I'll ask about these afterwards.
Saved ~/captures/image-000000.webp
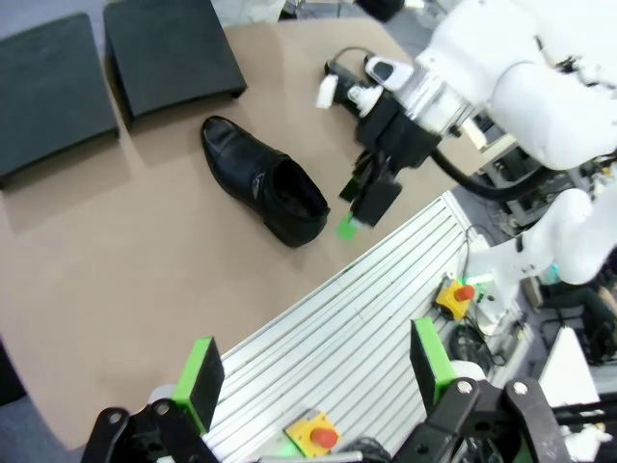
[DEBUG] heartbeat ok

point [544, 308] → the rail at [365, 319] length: 231 cm
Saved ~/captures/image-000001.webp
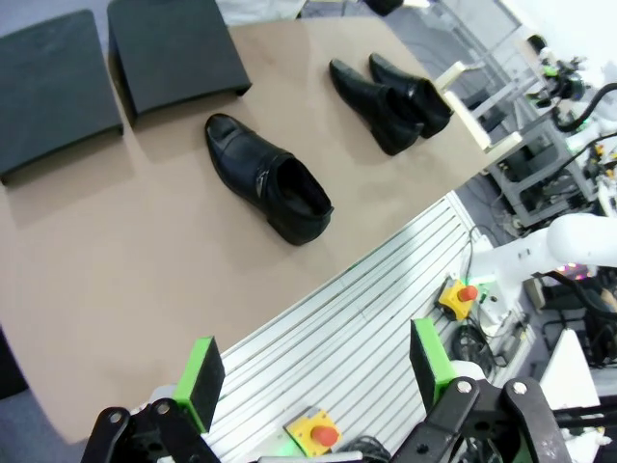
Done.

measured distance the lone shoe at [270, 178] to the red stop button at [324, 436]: 43 cm
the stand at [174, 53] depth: 51 cm
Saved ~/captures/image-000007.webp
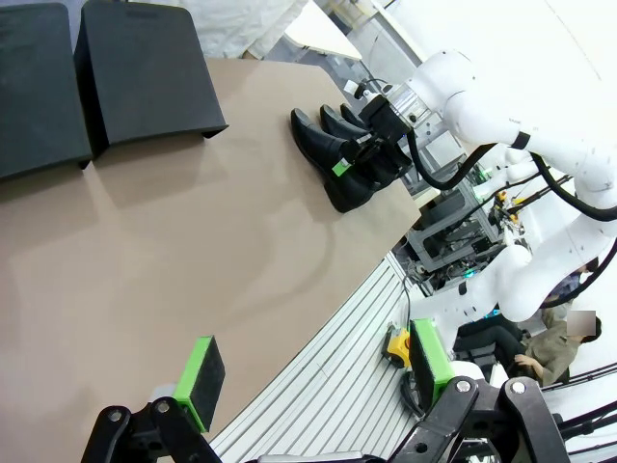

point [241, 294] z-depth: 50 cm
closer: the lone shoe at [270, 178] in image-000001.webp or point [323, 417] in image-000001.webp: The lone shoe at [270, 178] in image-000001.webp
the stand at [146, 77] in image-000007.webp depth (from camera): 43 cm
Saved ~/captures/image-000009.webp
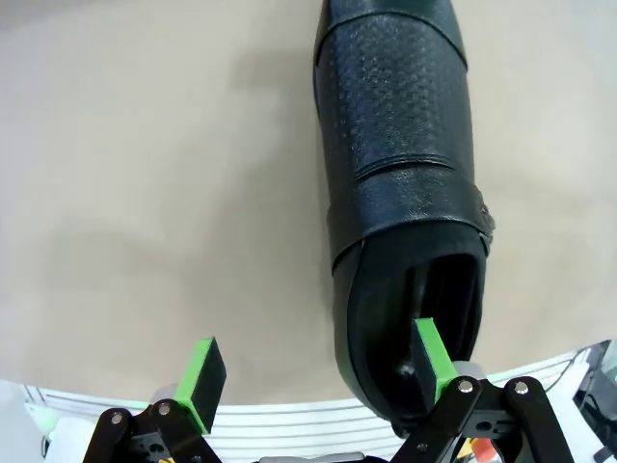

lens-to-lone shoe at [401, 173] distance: 14 cm
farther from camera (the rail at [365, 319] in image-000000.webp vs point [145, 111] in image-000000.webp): The rail at [365, 319] in image-000000.webp
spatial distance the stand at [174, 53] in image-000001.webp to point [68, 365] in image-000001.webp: 51 cm
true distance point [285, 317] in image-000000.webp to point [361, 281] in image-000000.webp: 21 cm
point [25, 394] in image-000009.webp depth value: 42 cm
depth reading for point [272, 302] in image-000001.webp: 53 cm
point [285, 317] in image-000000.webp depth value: 68 cm
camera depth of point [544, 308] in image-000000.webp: 225 cm
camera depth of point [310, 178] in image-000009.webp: 20 cm
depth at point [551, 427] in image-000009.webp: 7 cm
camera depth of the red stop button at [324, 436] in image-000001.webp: 53 cm
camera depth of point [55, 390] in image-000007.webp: 27 cm
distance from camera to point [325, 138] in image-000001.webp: 69 cm
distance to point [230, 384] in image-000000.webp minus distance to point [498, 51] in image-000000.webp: 29 cm
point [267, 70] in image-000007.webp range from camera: 83 cm
